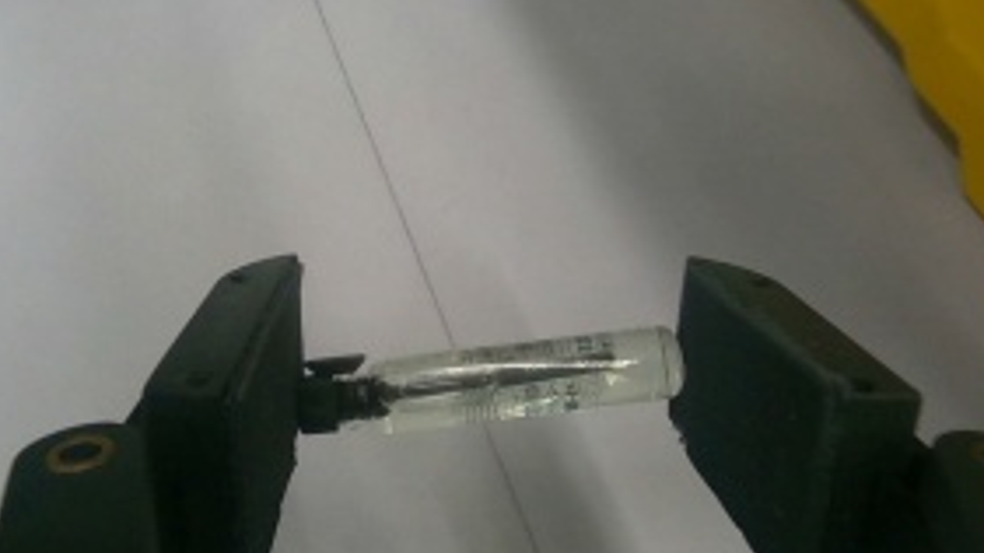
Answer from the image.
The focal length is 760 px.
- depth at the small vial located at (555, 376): 0.09 m
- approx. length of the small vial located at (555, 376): 0.04 m
